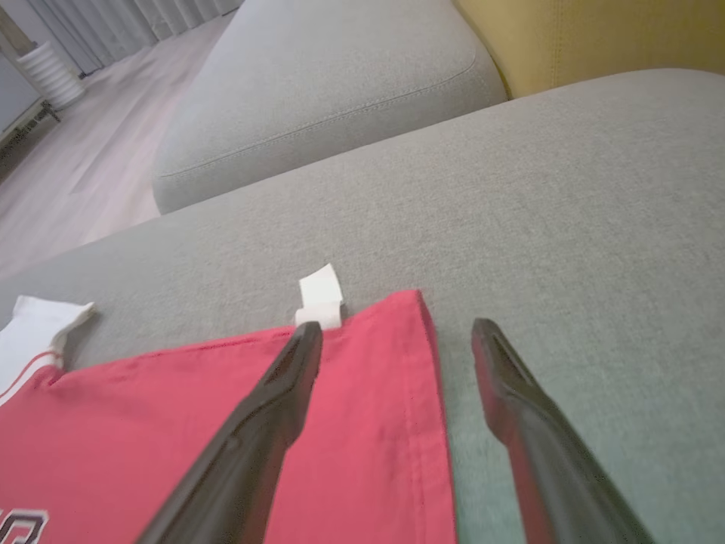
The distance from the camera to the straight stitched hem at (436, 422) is 16.4 centimetres.
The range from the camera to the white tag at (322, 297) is 24.1 centimetres.
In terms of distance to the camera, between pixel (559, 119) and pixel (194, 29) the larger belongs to pixel (194, 29).
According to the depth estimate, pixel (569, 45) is 41.2 centimetres from the camera.
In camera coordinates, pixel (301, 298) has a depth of 24.8 centimetres.
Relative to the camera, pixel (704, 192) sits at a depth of 20.8 centimetres.
